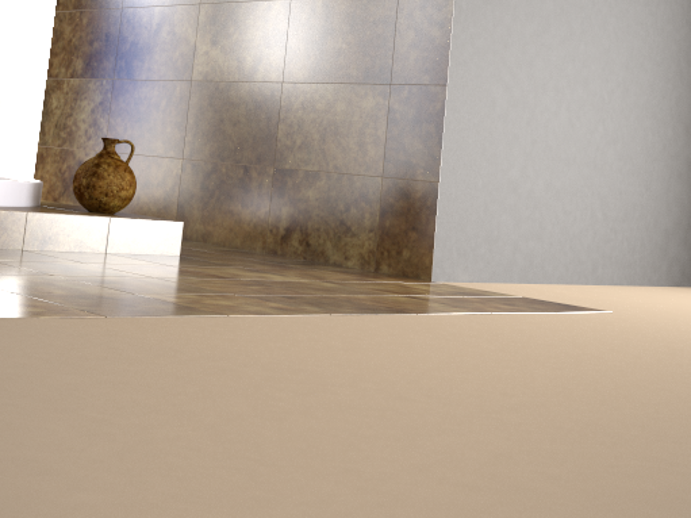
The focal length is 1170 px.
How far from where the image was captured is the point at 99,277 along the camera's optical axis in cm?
314

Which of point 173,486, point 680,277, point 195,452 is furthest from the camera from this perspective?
point 680,277

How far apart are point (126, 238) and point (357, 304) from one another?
1.19m

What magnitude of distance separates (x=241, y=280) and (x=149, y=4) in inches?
95.1

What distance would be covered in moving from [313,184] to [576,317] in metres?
1.50

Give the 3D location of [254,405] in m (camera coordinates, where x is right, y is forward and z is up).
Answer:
(-0.12, 1.65, -0.19)

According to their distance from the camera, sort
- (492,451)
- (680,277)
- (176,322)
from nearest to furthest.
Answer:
1. (492,451)
2. (176,322)
3. (680,277)

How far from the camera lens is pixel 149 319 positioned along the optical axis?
2414 millimetres

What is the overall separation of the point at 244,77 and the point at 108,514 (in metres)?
4.08

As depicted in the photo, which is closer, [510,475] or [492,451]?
[510,475]

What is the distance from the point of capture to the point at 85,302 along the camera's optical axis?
257 centimetres

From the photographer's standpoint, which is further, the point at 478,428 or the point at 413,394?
the point at 413,394

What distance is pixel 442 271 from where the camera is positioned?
439cm

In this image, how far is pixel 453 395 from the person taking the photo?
192 centimetres

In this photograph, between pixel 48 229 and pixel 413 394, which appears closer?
pixel 413 394

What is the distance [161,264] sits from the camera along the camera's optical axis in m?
3.79

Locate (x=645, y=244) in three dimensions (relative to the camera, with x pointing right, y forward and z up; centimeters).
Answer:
(136, 552, 8)

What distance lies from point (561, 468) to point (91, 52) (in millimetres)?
4729

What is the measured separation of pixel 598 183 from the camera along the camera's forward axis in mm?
5165

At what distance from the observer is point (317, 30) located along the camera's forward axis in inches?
187

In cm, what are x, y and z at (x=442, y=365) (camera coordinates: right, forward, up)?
(18, 224, -19)

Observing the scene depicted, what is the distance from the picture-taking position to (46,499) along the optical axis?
1.10 meters

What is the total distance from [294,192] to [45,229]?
4.19 ft
